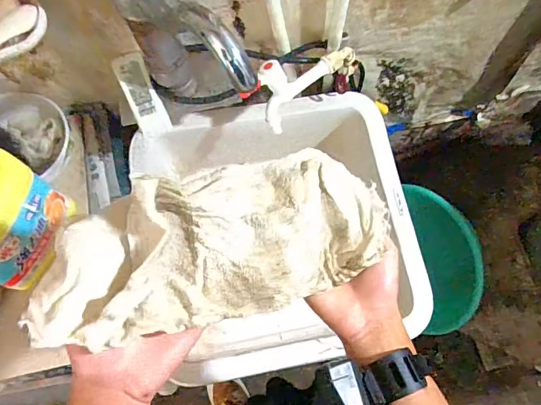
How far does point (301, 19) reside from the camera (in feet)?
2.122

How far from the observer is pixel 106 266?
342mm

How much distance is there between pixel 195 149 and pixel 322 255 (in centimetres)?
48.7

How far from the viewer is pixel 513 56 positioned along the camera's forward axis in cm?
84.3

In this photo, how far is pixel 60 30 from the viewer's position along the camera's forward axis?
0.583m

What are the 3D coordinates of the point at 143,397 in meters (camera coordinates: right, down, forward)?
(-0.100, 0.155, 0.351)

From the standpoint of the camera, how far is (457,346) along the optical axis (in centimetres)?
134.4

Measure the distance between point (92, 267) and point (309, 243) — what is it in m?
0.175

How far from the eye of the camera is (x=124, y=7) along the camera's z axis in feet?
1.559

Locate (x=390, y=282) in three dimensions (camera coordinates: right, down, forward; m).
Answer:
(0.114, 0.076, 0.408)

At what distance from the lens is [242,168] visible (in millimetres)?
401

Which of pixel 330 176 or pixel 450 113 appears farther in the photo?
pixel 450 113

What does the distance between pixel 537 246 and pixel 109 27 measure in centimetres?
91.5

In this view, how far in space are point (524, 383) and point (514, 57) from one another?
3.061ft

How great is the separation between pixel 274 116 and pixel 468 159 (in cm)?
92.2

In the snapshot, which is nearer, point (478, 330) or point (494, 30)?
point (494, 30)

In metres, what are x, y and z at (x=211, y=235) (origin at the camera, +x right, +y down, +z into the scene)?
(-0.048, 0.027, 0.358)

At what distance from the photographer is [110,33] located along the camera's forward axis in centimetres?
60.5

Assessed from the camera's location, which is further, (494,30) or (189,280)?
(494,30)

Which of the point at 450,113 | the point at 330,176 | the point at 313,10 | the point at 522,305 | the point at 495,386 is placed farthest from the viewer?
the point at 495,386

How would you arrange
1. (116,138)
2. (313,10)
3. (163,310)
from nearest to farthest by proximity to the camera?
1. (163,310)
2. (313,10)
3. (116,138)

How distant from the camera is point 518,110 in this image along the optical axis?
123.0 cm

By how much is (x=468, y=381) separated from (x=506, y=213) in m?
0.644
